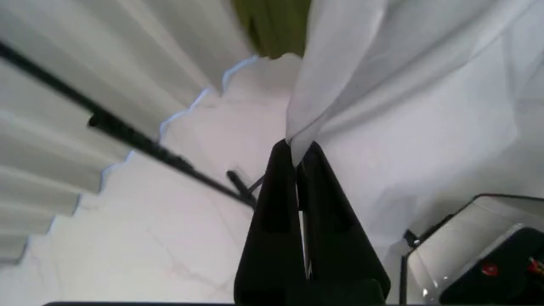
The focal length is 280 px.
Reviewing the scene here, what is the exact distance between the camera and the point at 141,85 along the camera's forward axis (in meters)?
1.192

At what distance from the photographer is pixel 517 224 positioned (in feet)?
2.060

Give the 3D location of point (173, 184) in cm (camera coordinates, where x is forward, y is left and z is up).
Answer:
(128.7, 45.5, -14.2)

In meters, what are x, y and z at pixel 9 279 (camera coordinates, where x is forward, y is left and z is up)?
(1.347, 1.298, -0.619)

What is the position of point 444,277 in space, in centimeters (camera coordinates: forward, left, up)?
(63.4, -40.4, -28.7)

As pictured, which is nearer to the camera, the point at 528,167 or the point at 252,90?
the point at 528,167

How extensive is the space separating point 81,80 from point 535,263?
144.3cm

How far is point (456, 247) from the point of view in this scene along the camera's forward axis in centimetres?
64.9

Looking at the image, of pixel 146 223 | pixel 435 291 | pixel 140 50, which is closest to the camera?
pixel 435 291

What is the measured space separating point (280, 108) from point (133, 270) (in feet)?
3.160

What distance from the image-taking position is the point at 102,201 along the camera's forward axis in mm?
1373

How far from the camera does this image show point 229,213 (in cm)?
114.4

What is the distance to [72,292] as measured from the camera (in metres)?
1.221

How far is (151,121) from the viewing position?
1.354m

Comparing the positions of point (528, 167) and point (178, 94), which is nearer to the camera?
point (528, 167)

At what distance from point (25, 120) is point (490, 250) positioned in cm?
150.0

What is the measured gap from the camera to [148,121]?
1337 millimetres

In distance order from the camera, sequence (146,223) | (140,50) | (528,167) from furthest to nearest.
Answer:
(146,223) > (140,50) > (528,167)

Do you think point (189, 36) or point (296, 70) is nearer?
point (189, 36)

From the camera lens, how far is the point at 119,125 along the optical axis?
476mm

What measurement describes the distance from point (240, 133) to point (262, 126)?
11.1 cm

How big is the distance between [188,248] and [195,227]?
8.9 cm

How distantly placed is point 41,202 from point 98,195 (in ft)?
0.750
